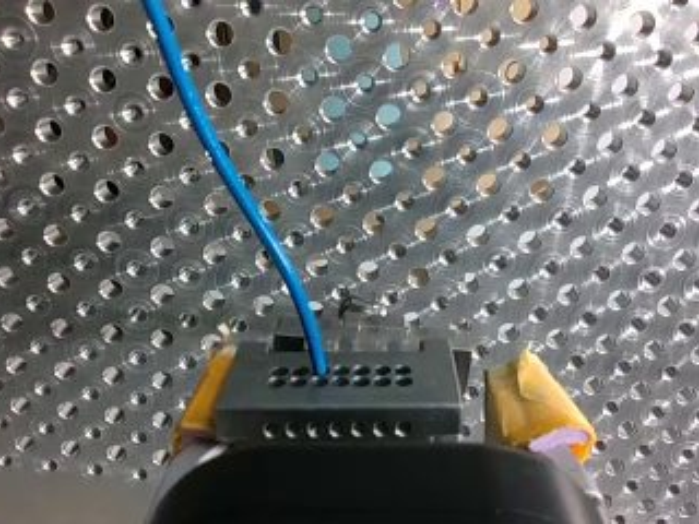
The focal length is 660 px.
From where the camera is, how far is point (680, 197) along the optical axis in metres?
0.244

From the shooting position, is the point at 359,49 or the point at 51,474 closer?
the point at 359,49

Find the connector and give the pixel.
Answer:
(339, 385)

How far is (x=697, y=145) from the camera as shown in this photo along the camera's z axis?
237 millimetres

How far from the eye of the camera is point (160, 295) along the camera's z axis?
0.871 feet

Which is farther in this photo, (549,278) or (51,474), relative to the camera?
(51,474)

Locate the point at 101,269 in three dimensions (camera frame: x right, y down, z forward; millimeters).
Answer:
(-97, 3, 262)

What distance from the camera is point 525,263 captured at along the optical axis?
256 millimetres

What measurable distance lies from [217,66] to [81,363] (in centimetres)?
13.6

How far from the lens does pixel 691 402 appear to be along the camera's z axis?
0.277 metres

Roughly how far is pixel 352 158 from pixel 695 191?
12.8 centimetres

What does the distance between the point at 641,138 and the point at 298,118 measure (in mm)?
124

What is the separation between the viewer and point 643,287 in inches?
10.16

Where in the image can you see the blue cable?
(230, 186)

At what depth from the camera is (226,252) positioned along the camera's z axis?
258 millimetres

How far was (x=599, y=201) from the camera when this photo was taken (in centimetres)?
24.6

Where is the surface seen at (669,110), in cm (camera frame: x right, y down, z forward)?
(11.3, -5.4, 23.3)

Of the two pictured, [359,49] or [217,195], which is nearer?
[359,49]

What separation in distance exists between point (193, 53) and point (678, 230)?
0.622 feet
